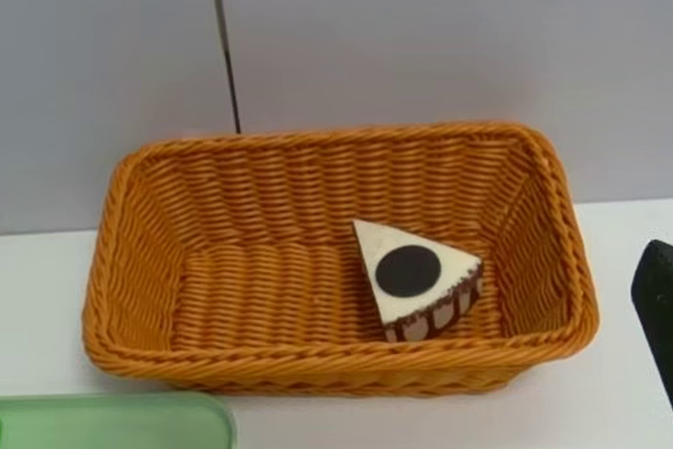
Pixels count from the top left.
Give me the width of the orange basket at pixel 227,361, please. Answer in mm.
184 millimetres
